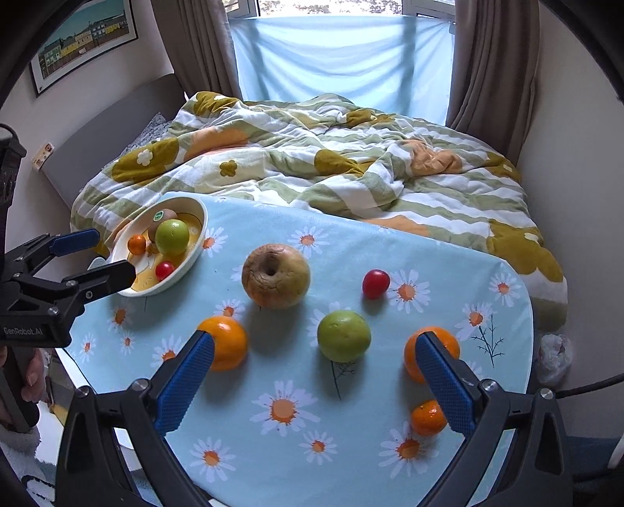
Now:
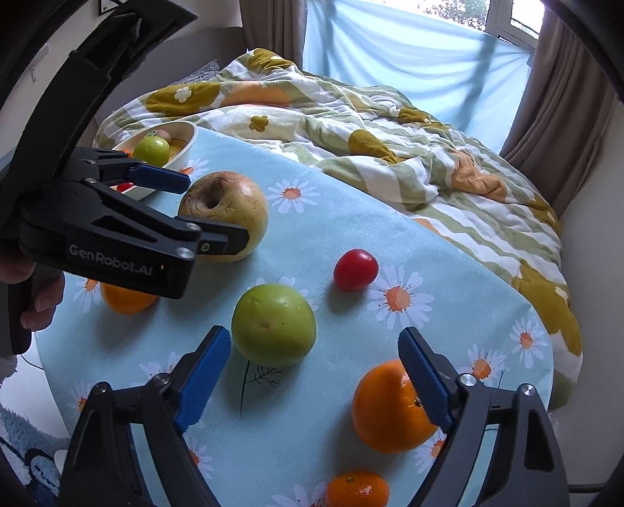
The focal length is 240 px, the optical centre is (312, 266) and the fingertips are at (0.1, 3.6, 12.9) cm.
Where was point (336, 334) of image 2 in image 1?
[377, 327]
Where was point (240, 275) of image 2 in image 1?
[300, 312]
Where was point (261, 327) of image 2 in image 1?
[345, 338]
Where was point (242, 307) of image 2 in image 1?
[326, 331]
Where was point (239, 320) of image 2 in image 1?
[327, 340]
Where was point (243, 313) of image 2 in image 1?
[329, 335]
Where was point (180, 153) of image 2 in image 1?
[203, 231]
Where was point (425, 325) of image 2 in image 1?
[429, 303]
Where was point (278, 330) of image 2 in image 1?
[354, 336]
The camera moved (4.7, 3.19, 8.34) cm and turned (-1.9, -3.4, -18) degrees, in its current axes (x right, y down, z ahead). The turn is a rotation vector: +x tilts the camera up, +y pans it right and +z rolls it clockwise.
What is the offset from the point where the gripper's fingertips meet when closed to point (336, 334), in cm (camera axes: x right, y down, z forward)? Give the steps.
In image 1: (377, 327)
Lens distortion: too large to triangulate
Depth ≈ 16.6 cm
Right of the camera = (x - centre x) × depth / focal length = (336 - 312) × 16.6 / 240 = 1.7 cm
Down from the camera = (y - centre y) × depth / focal length = (334 - 266) × 16.6 / 240 = 4.7 cm
From the fingertips = (right, down, depth) - fingertips = (1.7, 4.7, 16.6) - (0.1, 3.6, 12.9) = (1.6, 1.1, 3.7) cm
If I closed now, would that point be between the fingertips? no
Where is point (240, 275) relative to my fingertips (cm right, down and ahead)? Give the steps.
In image 1: (300, 312)
Lens distortion: small
With the camera's turn undone = (300, 312) rotated by (1.9, 3.4, 18) degrees = (302, 300)
Shift in x = 302 - 240 = 62 px
Pixels from centre = 302 - 312 = -10 px
Depth = (focal length × move right - pixels from centre × move ahead) / shift = (240 × 4.7 - (-10) × 8.34) / 62 = (1128 - (-83.4)) / 62 = 1211.4 / 62 = 19.5 cm
Right of the camera ≈ -6.0 cm
Down from the camera ≈ 0.7 cm
From the fingertips = (right, down, depth) - fingertips = (-6.0, 0.7, 19.5) - (0.1, 3.6, 12.9) = (-6.1, -2.9, 6.6) cm
If I closed now, would that point be between the fingertips? no
